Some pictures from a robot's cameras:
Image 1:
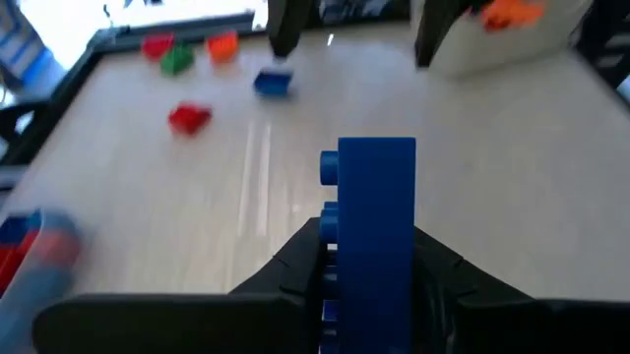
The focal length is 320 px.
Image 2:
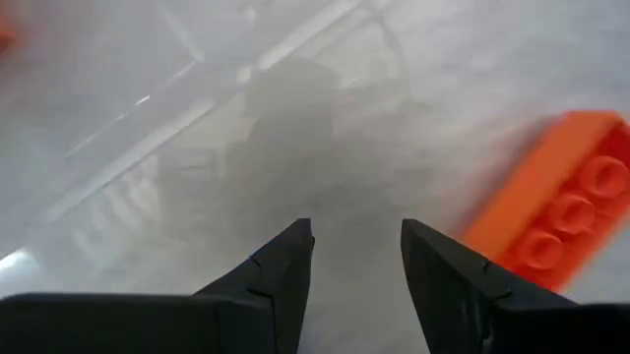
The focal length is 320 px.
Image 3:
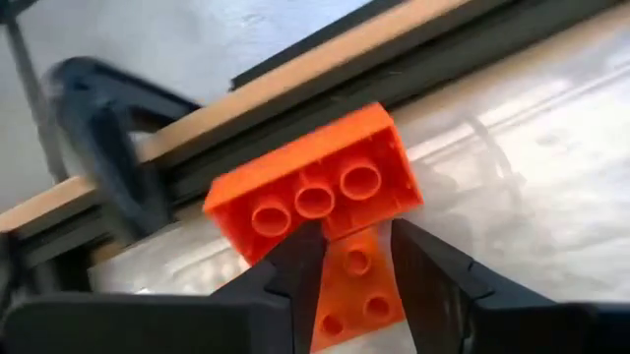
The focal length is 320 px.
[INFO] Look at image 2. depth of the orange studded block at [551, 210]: 4.2 in.
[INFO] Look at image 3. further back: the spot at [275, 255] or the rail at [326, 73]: The rail at [326, 73].
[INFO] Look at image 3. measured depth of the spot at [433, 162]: 4.3 in.
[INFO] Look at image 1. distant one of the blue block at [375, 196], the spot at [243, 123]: The spot at [243, 123].
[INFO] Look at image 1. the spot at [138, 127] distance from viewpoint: 16.7 in.
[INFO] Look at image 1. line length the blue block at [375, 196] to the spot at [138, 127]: 17.3 in.
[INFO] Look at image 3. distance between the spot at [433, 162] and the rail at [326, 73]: 1.9 in.
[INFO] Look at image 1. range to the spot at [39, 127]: 16.9 in.
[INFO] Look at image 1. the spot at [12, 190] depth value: 14.9 in.
